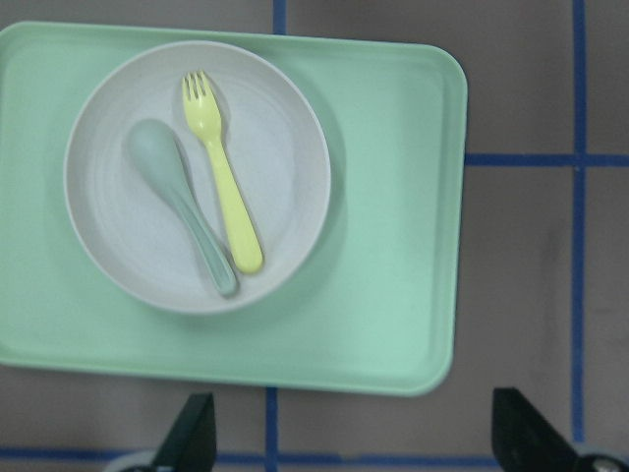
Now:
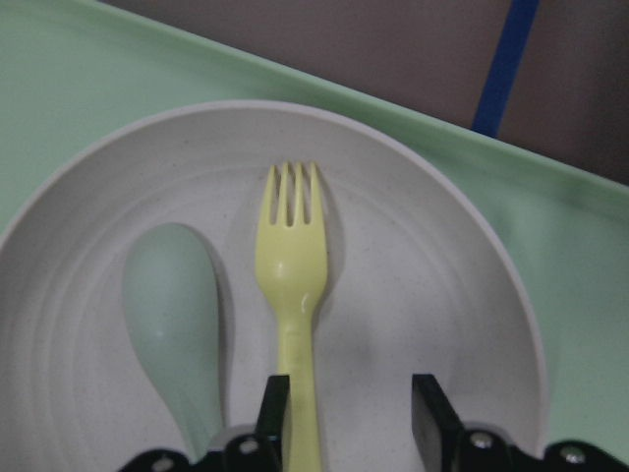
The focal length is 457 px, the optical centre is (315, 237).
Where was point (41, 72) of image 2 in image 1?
[58, 68]
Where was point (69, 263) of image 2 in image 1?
[101, 149]
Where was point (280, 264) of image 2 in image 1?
[198, 118]
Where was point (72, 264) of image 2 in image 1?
[102, 150]
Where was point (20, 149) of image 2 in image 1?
[59, 109]
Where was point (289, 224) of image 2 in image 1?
[197, 100]
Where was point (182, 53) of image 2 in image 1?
[125, 38]
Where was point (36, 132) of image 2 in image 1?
[64, 98]
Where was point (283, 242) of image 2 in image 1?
[196, 108]
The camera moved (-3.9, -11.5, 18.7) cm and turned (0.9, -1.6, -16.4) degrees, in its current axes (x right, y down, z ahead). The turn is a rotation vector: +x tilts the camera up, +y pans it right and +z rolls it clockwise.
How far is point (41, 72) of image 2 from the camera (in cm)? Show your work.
Same point in image 1: (58, 68)
Lens distortion: small
With the camera's turn undone = (58, 68) rotated by (-0.9, 1.6, 16.4) degrees = (132, 16)
Shift in x = 132 − 41 = 91 px
Pixels from centre = 132 − 315 = -183 px
Depth = (focal length × move right − pixels from centre × move ahead) / shift = (457 × (-3.9) − (-183) × 18.7) / 91 = (-1782.3 − (-3422.1)) / 91 = 1639.8 / 91 = 18.0 cm
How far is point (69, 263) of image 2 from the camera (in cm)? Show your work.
Same point in image 1: (101, 149)
Lens distortion: small
With the camera's turn undone = (101, 149) rotated by (-0.9, 1.6, 16.4) degrees = (149, 103)
Shift in y = 103 − 263 = -160 px
Pixels from centre = 103 − 237 = -134 px
Depth = (focal length × move down − pixels from centre × move ahead) / shift = (457 × (-11.5) − (-134) × 18.7) / (-160) = (-5255.5 − (-2505.8)) / (-160) = -2749.7 / (-160) = 17.2 cm
